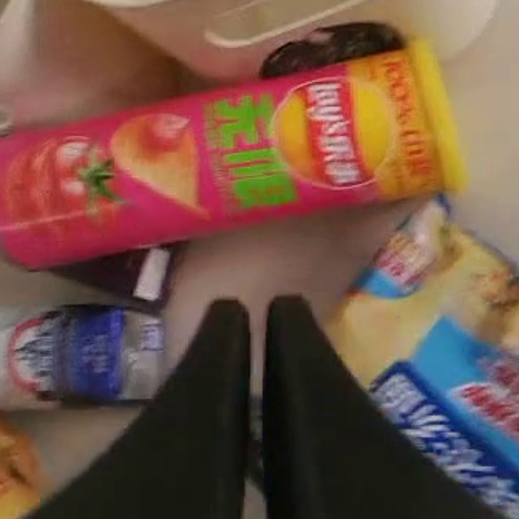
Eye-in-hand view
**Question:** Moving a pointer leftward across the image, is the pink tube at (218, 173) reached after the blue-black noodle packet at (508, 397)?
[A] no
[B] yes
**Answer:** B

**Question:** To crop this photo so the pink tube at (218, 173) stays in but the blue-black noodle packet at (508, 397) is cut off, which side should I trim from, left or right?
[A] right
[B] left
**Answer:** A

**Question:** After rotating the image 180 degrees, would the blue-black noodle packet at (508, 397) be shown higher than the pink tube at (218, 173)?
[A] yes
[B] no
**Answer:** A

